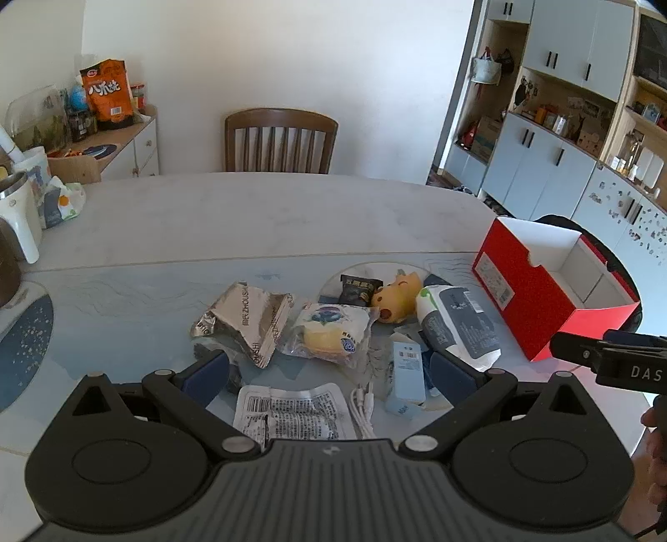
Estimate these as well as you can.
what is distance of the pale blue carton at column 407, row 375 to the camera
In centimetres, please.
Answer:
29.3 cm from the camera.
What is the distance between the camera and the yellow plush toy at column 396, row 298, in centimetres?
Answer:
36.3 cm from the camera.
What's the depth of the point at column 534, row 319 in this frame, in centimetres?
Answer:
Close to 36.2 cm.
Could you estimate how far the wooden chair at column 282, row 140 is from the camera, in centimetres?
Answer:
Estimated at 120.8 cm.
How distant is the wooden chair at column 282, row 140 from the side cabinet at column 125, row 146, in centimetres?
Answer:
The distance is about 66.9 cm.
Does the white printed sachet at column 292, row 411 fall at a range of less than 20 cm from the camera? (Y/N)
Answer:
N.
